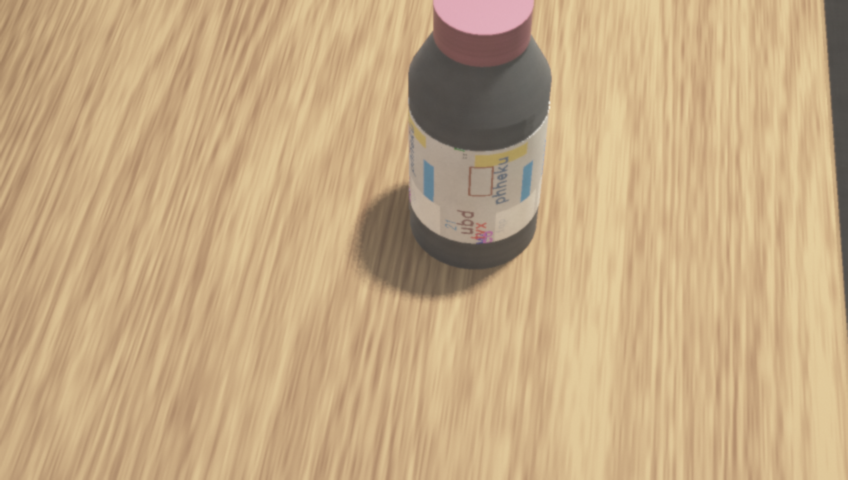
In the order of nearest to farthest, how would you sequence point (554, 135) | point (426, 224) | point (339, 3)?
1. point (426, 224)
2. point (554, 135)
3. point (339, 3)

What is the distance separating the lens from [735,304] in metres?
0.454

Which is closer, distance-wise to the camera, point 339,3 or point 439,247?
point 439,247

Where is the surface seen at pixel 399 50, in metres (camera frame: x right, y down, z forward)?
(-0.010, -0.076, 0.531)

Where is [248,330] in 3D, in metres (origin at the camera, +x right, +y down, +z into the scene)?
(-0.059, 0.031, 0.448)

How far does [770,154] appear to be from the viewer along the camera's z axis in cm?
49.6

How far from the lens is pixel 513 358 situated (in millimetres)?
441

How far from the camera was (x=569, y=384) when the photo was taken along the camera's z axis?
43.4 centimetres

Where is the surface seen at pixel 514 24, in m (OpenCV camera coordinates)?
(0.027, -0.063, 0.389)

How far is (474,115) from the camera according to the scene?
40.5cm

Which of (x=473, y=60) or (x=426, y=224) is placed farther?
(x=426, y=224)

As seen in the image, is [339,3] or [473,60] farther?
[339,3]

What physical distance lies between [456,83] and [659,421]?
0.415 ft

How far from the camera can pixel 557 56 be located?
52.9 centimetres

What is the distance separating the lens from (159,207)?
481mm

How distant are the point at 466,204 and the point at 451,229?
0.016 m

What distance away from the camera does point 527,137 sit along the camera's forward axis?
0.418 m

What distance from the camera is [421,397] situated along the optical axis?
43.1 cm

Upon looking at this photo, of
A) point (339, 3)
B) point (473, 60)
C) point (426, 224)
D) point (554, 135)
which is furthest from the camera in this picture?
point (339, 3)

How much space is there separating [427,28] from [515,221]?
12.4 cm

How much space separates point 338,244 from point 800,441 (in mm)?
169

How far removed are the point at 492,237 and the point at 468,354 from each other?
1.60 inches
